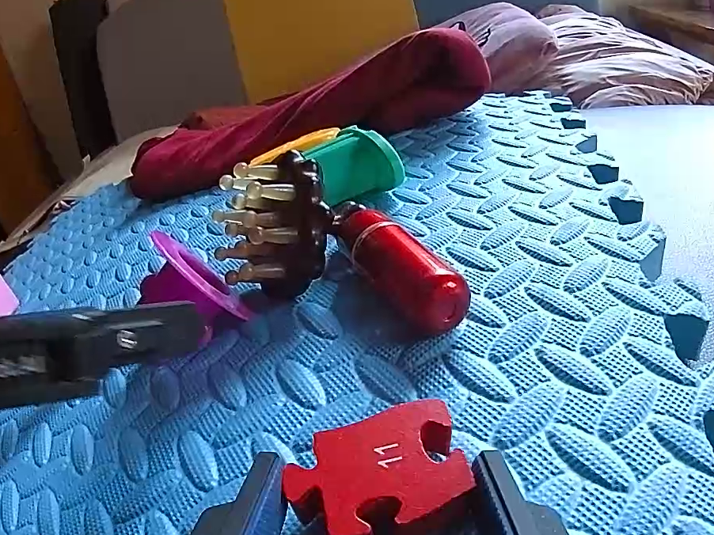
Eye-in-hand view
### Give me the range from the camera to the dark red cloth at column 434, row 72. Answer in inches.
About 12.5 in

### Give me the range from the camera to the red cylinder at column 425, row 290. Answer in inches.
About 6.4 in

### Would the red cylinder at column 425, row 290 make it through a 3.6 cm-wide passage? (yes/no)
Yes

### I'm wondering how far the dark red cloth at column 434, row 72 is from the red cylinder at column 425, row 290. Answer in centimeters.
About 23.7 cm

